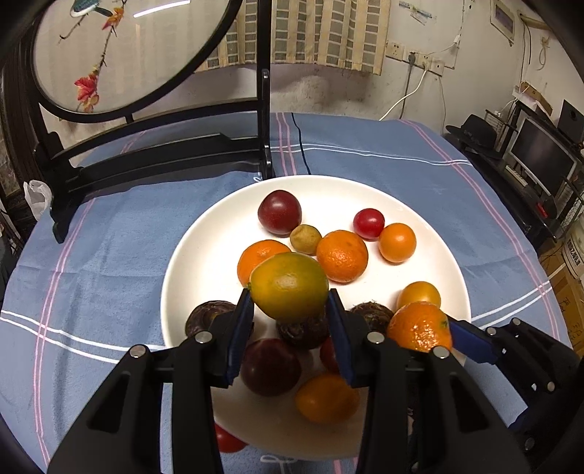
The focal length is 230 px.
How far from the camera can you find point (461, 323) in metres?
0.099

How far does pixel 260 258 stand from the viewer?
15.6 cm

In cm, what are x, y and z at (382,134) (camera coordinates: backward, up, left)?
(-41.4, 22.6, -20.1)

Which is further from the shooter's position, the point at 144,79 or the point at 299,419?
the point at 144,79

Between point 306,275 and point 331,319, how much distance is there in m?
0.025

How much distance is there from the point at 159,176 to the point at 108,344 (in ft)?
0.803

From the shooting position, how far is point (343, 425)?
10.8cm

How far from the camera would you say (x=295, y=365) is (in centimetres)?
11.7

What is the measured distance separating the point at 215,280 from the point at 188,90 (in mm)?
906

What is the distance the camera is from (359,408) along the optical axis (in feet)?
0.384

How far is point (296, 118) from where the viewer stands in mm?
425

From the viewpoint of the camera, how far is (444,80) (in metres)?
0.699

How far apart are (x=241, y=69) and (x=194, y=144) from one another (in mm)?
710

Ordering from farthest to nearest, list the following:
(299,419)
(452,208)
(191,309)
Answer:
(452,208) > (191,309) > (299,419)

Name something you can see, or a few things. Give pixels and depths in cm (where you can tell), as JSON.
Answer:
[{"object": "white plate", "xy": [204, 263], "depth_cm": 18.4}, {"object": "red tomato", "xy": [228, 441]}, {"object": "power cable", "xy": [406, 94]}, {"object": "yellow-green citrus", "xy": [289, 285], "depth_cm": 10.1}, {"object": "round embroidered screen", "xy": [157, 153], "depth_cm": 24.2}]

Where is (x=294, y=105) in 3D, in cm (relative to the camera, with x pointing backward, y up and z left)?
(-84.7, 57.9, -2.4)

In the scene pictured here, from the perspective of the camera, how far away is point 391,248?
7.44 inches

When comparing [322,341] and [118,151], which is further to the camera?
[118,151]
